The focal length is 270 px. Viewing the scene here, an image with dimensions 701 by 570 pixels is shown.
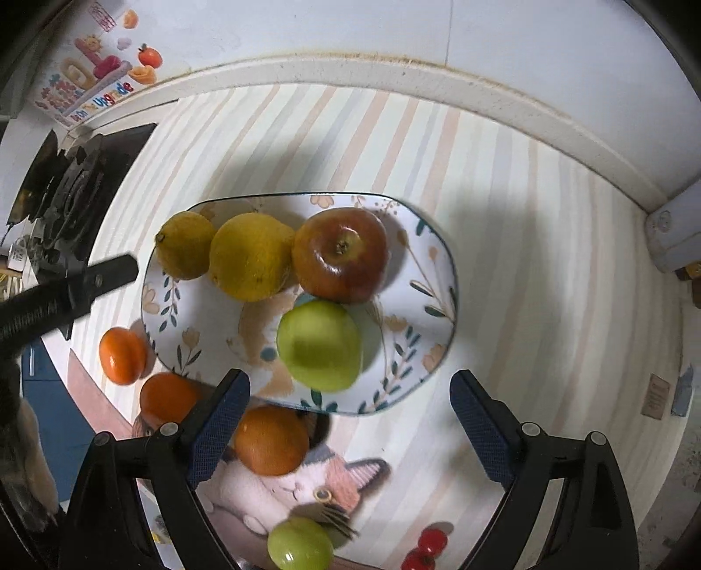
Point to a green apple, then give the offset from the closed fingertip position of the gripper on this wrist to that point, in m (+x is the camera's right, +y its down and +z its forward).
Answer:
(320, 347), offset (-0.017, -0.009, 0.023)

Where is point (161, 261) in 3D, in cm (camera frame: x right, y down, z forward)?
(-15.1, -3.0, 18.0)

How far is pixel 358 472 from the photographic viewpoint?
187mm

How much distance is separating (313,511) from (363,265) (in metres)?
0.213

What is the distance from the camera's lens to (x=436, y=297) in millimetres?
182

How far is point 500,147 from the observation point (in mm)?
215

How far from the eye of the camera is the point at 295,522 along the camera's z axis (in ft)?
0.533

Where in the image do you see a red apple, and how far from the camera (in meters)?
(341, 254), 0.153 meters

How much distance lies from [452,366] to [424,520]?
0.144 meters

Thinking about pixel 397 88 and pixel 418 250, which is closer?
pixel 418 250

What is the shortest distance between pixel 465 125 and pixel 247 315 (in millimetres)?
285

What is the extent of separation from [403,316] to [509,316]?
9.0 centimetres

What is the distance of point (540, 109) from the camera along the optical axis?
0.173 m

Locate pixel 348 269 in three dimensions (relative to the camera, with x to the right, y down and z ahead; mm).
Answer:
(0, -17, 155)

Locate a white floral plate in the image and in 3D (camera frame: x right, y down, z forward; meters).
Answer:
(421, 281), at (0.053, -0.012, 0.192)

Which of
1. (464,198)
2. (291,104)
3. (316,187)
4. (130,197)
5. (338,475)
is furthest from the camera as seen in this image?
(130,197)

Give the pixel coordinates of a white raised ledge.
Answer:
[394,77]

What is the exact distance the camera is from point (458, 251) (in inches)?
8.09

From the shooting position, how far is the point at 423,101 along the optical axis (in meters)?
0.235

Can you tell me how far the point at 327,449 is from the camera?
0.194 metres

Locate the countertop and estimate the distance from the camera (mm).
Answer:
(548, 263), 192 mm

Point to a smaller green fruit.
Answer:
(300, 546)

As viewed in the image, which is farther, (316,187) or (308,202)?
(316,187)
